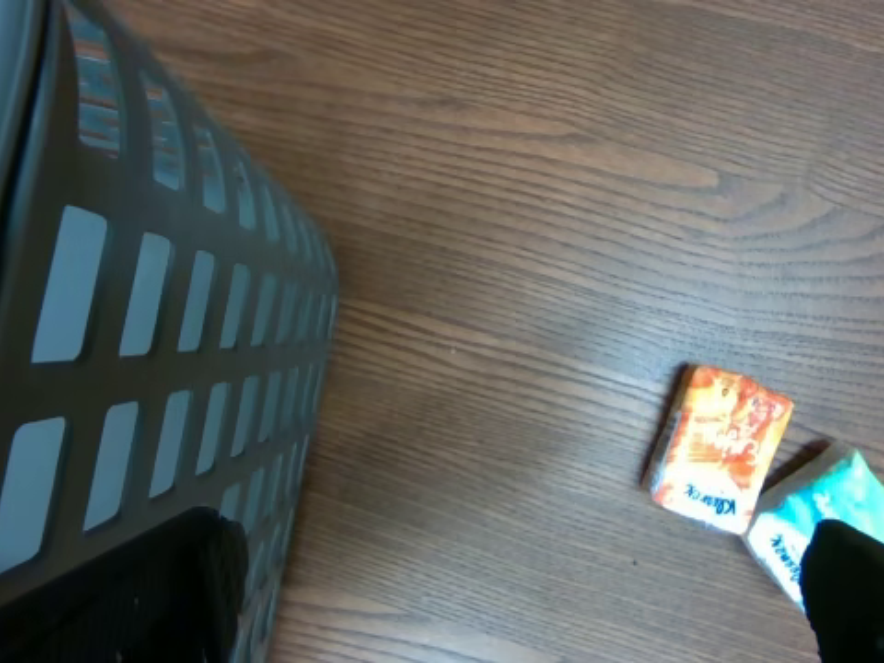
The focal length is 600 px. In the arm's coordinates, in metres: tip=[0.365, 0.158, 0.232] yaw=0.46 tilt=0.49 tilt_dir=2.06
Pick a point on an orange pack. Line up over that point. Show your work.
Orange pack: at (730, 415)
Spot straight below the gripper: (522, 409)
Gap right in the picture ≈ 0.106 m
Gap up in the picture ≈ 0.000 m
Picture right, in the arm's axes = (cos(yaw), sin(yaw)) = (cos(0.46), sin(0.46)) = (0.896, 0.444)
Picture up, in the arm's axes = (-sin(yaw), cos(yaw)) = (-0.444, 0.896)
Move = gap right × picture right + gap up × picture up = 0.106 × (0.896, 0.444) + 0.000 × (-0.444, 0.896) = (0.095, 0.047) m
Target = tip + move = (0.365, 0.158) + (0.095, 0.047) = (0.460, 0.205) m
Distance to move = √(0.095² + 0.047²) = 0.106 m
Already lined up (within 0.02 m)? 0.106 ≥ 0.02, so no
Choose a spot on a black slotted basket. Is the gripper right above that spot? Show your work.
Black slotted basket: at (124, 374)
Spot straight below the gripper: (522, 409)
Gap right in the picture ≈ -0.083 m
Gap up in the picture ≈ 0.026 m
Picture right, in the arm's axes = (cos(yaw), sin(yaw)) = (cos(0.46), sin(0.46)) = (0.896, 0.444)
Picture up, in the arm's axes = (-sin(yaw), cos(yaw)) = (-0.444, 0.896)
Move = gap right × picture right + gap up × picture up = -0.083 × (0.896, 0.444) + 0.026 × (-0.444, 0.896) = (-0.086, -0.014) m
Target = tip + move = (0.365, 0.158) + (-0.086, -0.014) = (0.279, 0.144) m
Distance to move = √((-0.086)² + (-0.014)²) = 0.087 m
Lined up (within 0.02 m)? 0.087 ≥ 0.02, so no
